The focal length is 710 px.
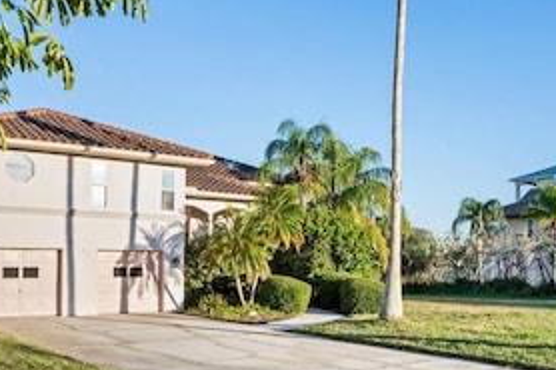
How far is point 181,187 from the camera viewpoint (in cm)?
2267

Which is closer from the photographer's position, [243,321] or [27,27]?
[27,27]

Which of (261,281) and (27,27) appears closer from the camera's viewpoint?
(27,27)

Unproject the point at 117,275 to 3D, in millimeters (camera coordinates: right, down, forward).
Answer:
(-4903, 2764, 21179)

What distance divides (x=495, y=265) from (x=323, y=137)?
38.6 ft

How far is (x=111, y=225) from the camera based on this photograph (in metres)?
21.0

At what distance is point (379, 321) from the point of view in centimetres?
1697

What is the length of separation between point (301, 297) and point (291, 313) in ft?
1.99

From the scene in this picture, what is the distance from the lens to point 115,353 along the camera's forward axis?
12241 mm

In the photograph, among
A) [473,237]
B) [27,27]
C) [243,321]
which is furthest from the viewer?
[473,237]

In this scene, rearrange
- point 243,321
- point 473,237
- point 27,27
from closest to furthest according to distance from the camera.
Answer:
point 27,27 → point 243,321 → point 473,237

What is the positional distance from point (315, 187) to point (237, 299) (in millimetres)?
5291

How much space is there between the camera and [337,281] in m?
22.8

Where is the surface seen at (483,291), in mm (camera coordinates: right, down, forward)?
(9297, 4869, 31971)

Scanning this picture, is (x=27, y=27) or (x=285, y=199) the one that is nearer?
(x=27, y=27)

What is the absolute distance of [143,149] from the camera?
21.4 meters

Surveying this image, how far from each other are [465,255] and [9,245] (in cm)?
2179

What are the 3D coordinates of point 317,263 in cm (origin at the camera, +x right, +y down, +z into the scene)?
(132, 268, 2380)

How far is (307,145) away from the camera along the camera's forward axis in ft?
86.6

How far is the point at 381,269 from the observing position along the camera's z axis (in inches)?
1011

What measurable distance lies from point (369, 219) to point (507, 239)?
10107 millimetres

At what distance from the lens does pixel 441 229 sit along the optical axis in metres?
35.5

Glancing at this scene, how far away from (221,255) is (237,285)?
5.20 feet
